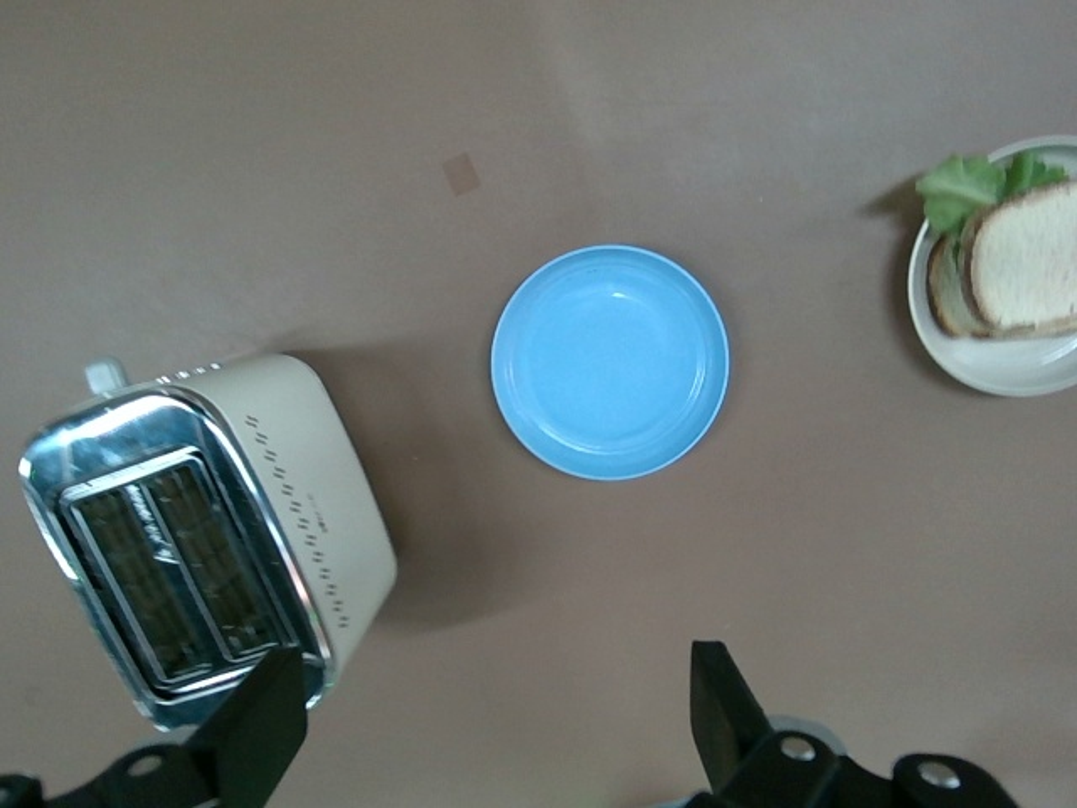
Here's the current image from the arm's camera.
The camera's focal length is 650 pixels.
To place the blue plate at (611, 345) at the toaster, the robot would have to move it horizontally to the left in the image.
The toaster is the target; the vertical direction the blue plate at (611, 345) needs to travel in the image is down.
